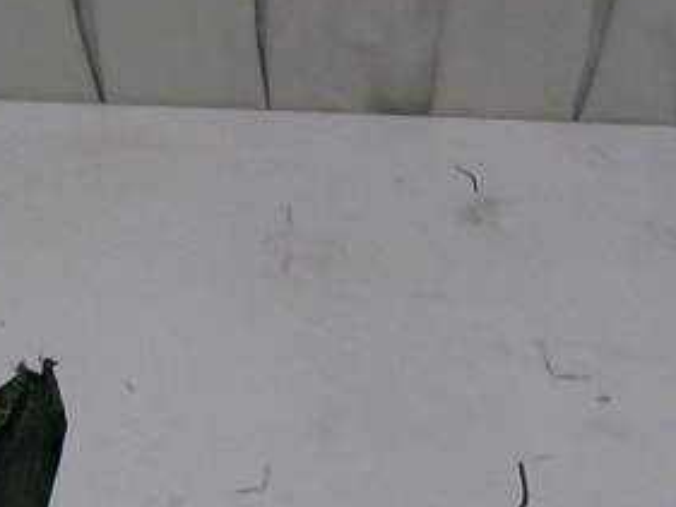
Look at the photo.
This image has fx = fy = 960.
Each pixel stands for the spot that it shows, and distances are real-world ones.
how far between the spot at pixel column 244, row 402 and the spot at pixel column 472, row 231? approx. 19.4 centimeters
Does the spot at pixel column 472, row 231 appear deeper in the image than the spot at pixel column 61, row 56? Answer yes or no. no
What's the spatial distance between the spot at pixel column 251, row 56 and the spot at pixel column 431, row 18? approx. 12.8 centimeters
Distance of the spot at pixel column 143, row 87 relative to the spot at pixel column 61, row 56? approx. 6.1 centimeters
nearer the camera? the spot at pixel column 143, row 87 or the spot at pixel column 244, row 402 the spot at pixel column 244, row 402
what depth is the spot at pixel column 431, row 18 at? approx. 64.2 centimeters
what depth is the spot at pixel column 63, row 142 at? approx. 65.5 centimeters
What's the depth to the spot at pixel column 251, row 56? approx. 66.6 centimeters
